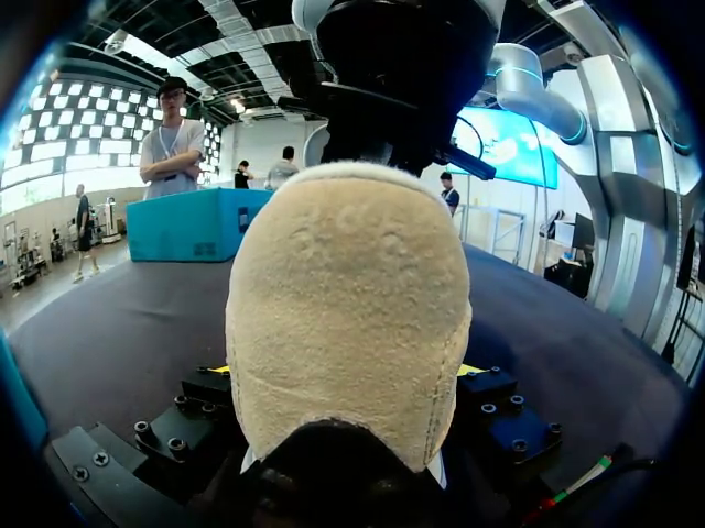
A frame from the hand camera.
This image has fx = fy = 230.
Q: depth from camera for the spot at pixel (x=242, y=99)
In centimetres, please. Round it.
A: 457
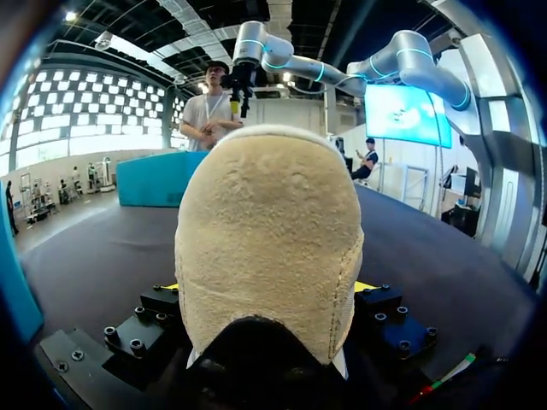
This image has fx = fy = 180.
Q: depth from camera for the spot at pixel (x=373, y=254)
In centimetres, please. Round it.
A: 20
